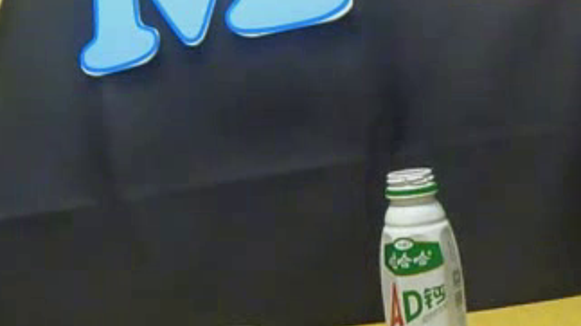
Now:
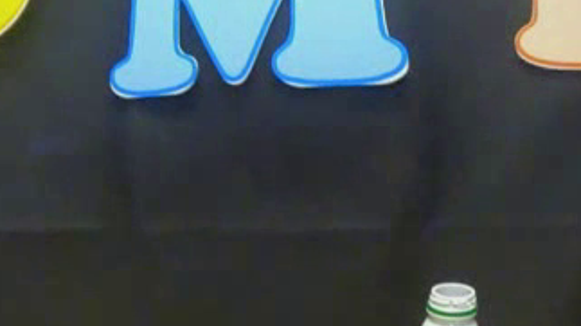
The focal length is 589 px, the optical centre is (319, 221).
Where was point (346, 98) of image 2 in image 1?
[300, 40]
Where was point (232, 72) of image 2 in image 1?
[191, 34]
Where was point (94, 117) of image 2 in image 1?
[70, 100]
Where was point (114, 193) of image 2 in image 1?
[95, 165]
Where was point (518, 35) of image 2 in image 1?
out of view
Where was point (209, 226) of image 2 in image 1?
[187, 183]
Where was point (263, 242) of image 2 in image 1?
[241, 192]
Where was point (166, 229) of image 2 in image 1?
[147, 193]
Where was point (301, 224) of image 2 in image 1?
[275, 169]
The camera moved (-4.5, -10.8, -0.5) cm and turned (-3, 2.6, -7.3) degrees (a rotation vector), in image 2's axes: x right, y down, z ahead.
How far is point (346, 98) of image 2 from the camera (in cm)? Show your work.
Match in image 1: (300, 40)
Lens distortion: too large to triangulate
Depth ≈ 59.7 cm
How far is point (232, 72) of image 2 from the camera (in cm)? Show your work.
Match in image 1: (191, 34)
Lens distortion: too large to triangulate
Depth ≈ 60.5 cm
